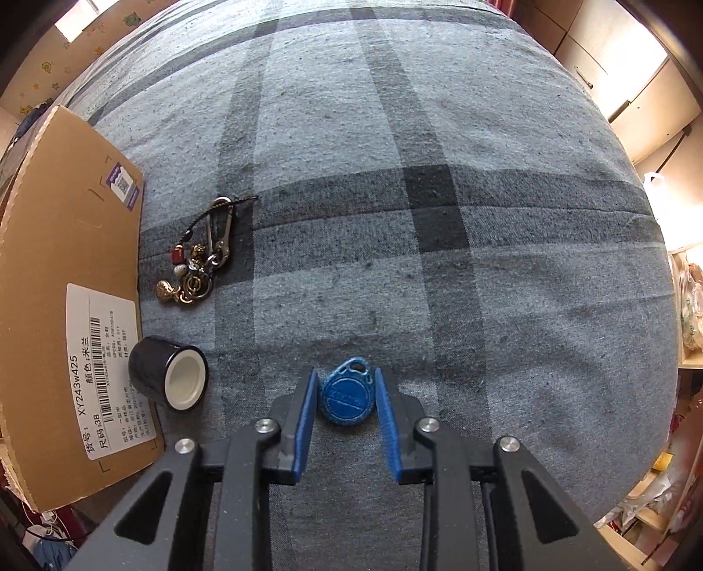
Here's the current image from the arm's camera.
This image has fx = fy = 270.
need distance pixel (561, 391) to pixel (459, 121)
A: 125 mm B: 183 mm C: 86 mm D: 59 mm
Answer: B
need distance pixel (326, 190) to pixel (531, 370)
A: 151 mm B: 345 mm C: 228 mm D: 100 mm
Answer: A
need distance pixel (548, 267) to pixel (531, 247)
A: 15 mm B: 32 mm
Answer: A
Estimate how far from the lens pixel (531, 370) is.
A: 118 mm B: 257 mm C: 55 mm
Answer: A
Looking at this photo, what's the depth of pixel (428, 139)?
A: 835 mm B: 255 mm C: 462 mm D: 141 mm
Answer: D
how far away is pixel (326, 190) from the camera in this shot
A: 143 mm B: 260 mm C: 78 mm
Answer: A
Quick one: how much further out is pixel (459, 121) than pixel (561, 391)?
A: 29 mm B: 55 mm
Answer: A
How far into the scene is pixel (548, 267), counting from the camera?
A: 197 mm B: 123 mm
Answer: B
